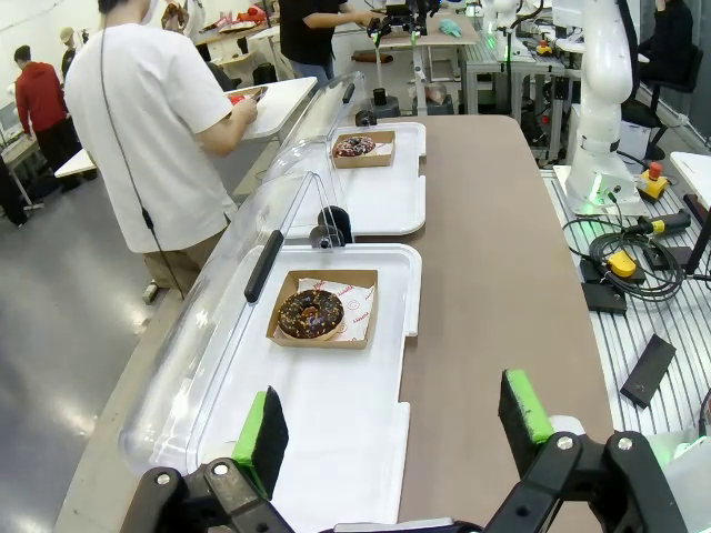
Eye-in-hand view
[request] Say the depth of pixel (342, 152).
[reply] 0.9 metres
[request] Say the depth of pixel (26, 329).
[reply] 2.0 metres
[request] Say the depth of pixel (446, 484).
[reply] 0.4 metres
[request] Say the depth of pixel (63, 254).
[reply] 2.6 metres
[request] Say the depth of pixel (551, 111).
[reply] 2.2 metres
[request] Say the depth of pixel (438, 205).
[reply] 0.7 metres
